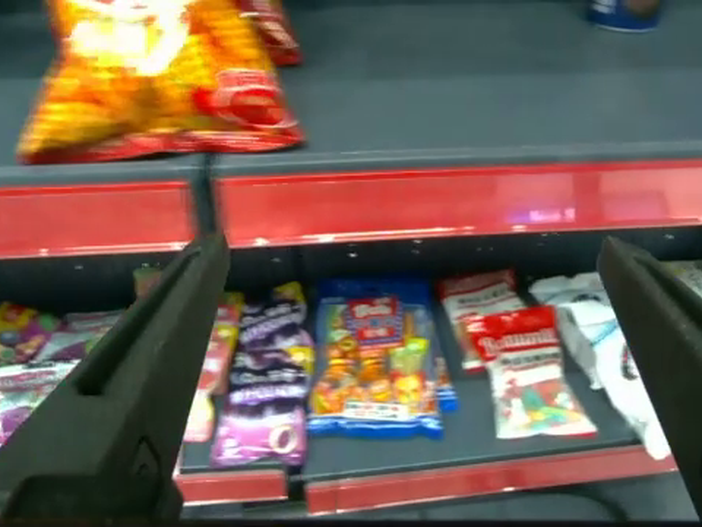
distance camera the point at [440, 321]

It's 66.2 cm away.

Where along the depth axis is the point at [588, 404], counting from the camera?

About 57.7 cm from the camera.

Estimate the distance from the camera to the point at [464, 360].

Looks like 61.9 cm.

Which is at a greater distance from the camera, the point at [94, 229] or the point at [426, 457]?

The point at [426, 457] is more distant.

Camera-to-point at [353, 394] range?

That's 56.1 cm.

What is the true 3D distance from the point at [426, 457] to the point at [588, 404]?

My estimate is 21.8 cm.

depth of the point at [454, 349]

That's 63.3 cm.

